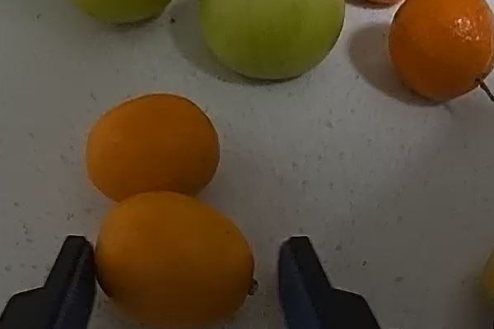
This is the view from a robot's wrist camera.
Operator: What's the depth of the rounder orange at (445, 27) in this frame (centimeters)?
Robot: 14.5cm
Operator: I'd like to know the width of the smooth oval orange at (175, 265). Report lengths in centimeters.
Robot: 3.6cm
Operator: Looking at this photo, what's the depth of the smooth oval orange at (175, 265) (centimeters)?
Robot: 10.5cm
